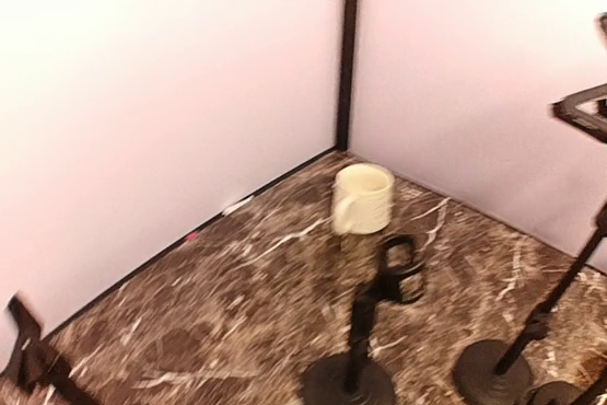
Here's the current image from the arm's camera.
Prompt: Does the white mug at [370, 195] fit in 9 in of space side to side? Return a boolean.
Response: True

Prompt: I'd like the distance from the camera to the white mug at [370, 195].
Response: 23.5 in

